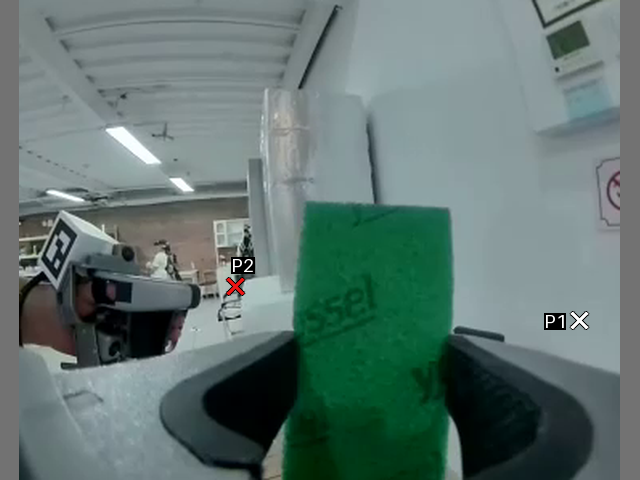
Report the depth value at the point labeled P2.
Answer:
~5.800 m.
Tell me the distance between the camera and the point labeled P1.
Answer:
~0.277 m.
